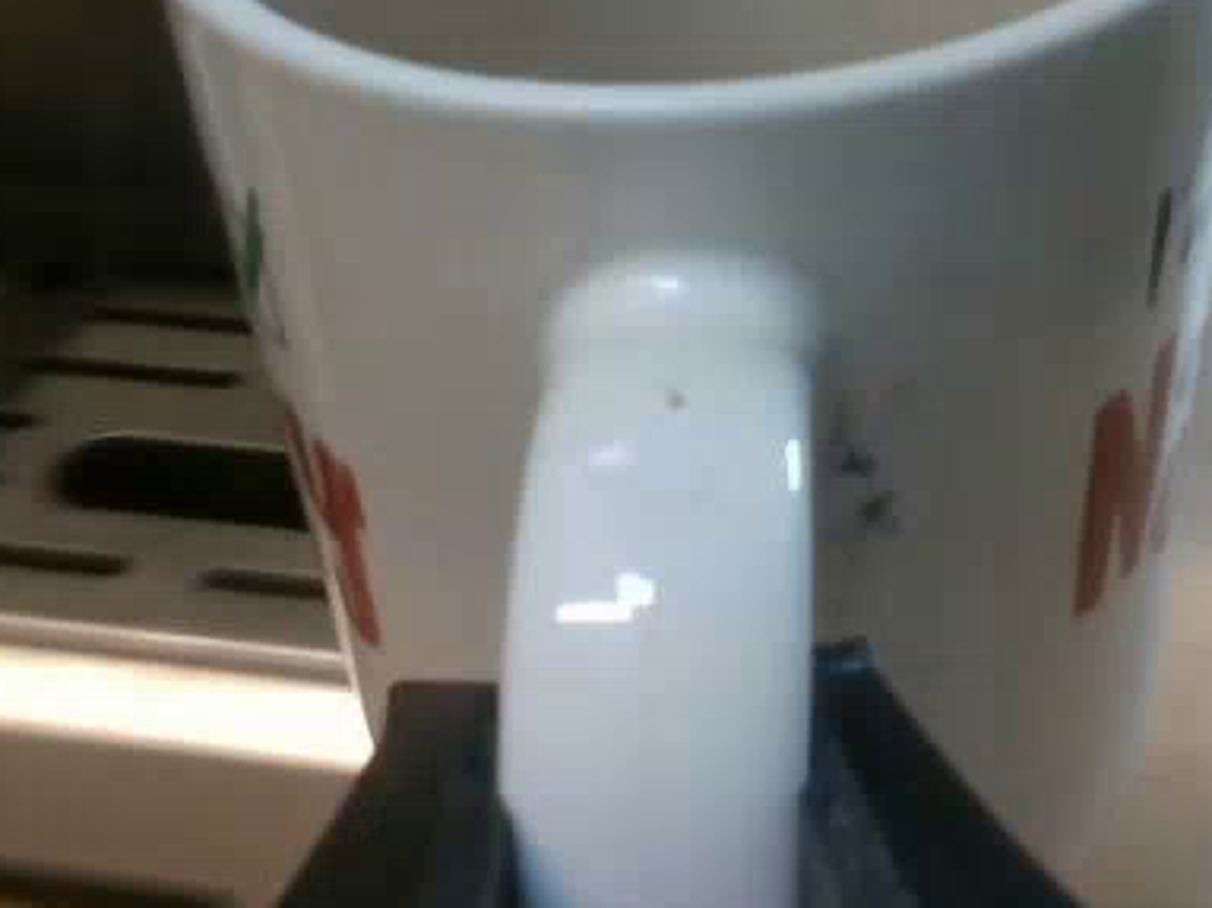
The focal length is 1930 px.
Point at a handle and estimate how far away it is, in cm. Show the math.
Pixel: (662, 567)
Endpoints: (506, 673), (809, 681)
Size in pixels = sqrt((809 - 506)^2 + (681 - 673)^2) = 303 px
Physical size: about 1.6 cm
Distance from the camera = focal length * physical size / size in pixels = 1930 * 1.6 / 303 = 10.2 cm
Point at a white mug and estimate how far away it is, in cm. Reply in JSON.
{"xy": [710, 14], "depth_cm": 18.9}
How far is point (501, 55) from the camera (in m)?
0.184
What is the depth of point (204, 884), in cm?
29.4
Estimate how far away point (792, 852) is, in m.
0.095
